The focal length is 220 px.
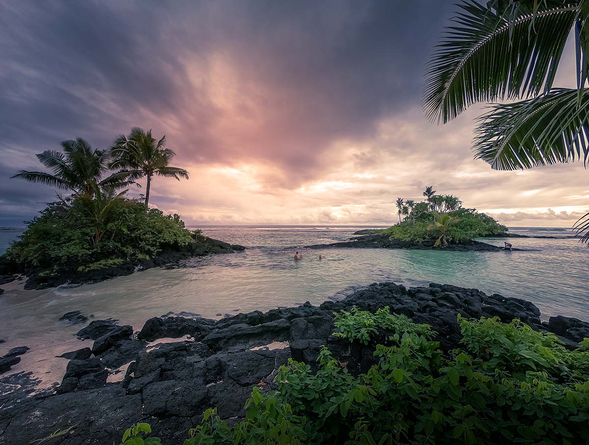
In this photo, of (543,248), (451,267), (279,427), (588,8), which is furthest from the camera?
(543,248)

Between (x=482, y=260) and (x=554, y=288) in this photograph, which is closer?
(x=554, y=288)

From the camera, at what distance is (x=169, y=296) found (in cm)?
891

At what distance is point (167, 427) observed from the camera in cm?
266

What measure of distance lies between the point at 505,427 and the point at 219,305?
26.3 feet

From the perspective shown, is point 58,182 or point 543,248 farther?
point 543,248

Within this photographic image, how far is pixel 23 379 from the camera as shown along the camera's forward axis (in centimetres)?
385

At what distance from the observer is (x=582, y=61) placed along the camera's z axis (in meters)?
2.44

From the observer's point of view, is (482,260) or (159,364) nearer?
(159,364)

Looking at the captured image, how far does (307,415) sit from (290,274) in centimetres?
1155

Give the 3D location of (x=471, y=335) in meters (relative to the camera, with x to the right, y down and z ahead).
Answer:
(2.27, 1.45, 2.78)

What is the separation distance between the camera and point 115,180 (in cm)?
1870

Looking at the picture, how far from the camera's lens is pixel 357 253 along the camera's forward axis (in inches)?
899

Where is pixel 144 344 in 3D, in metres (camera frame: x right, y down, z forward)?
(-3.47, 2.81, 4.99)

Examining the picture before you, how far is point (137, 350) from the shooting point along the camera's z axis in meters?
4.71

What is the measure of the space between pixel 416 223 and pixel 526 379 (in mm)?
41139

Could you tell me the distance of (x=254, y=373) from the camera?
366cm

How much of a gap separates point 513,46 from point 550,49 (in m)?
0.44

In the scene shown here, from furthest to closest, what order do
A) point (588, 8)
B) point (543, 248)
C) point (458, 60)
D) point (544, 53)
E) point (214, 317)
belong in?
point (543, 248)
point (214, 317)
point (458, 60)
point (544, 53)
point (588, 8)

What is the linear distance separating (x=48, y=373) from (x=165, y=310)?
10.9ft

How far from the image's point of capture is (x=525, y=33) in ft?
10.1

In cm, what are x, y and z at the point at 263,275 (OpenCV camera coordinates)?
(-185, 318, 1285)

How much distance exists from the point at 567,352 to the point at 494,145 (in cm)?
330
